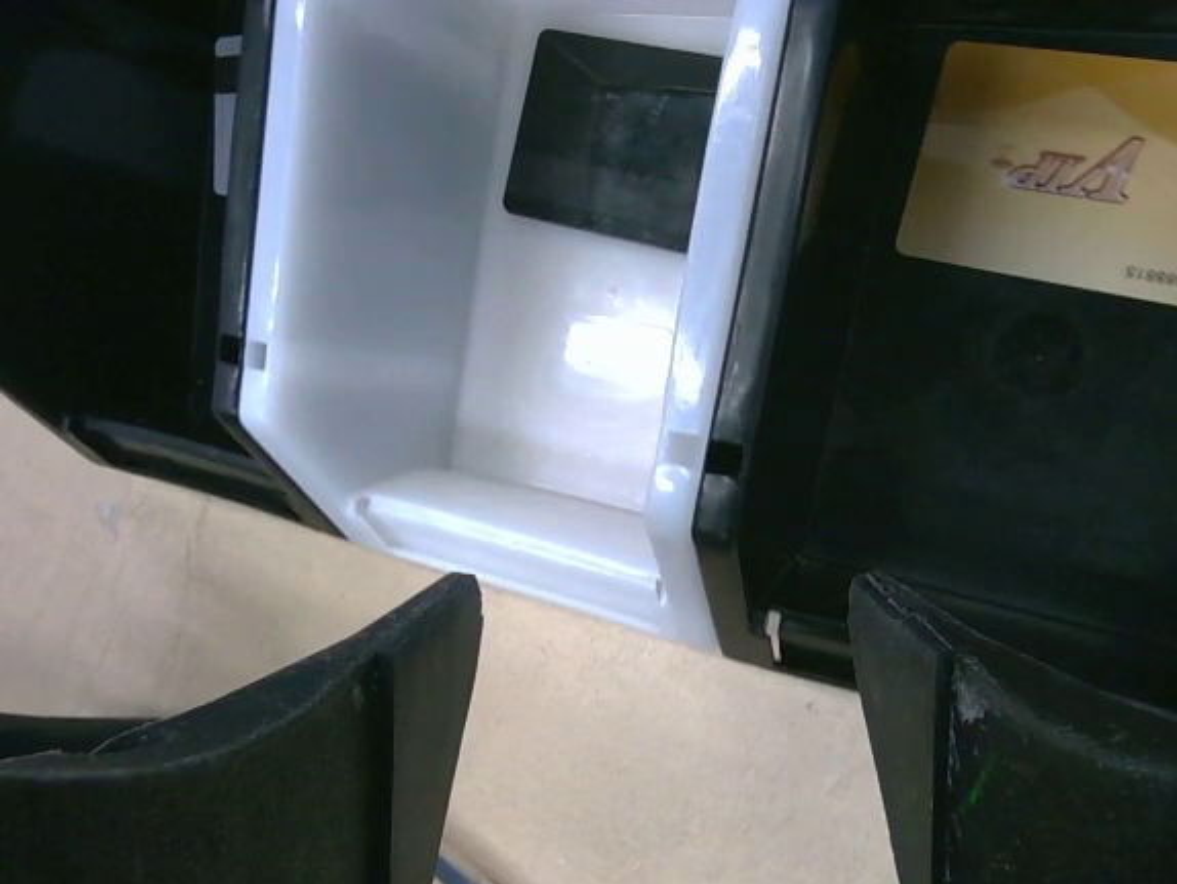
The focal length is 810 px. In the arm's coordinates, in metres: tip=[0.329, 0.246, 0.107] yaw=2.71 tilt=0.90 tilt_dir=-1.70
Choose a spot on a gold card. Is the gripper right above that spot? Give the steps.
Gold card: at (1145, 179)
Where the gripper would land: (700, 574)
Offset right in the image: about 0.092 m
Offset up in the image: about 0.091 m
Image right, in the arm's axes = (cos(yaw), sin(yaw)) = (cos(2.71), sin(2.71)) = (-0.908, 0.418)
Image up, in the arm's axes = (-sin(yaw), cos(yaw)) = (-0.418, -0.908)
Move = offset right * image right + offset up * image up = 0.092 * (-0.908, 0.418) + 0.091 * (-0.418, -0.908) = (-0.122, -0.044) m
Goal = tip + move = (0.329, 0.246) + (-0.122, -0.044) = (0.207, 0.202) m
Distance to move = sqrt((-0.122)^2 + (-0.044)^2) = 0.130 m
Lined up (within 0.02 m)? 0.130 >= 0.02, so no
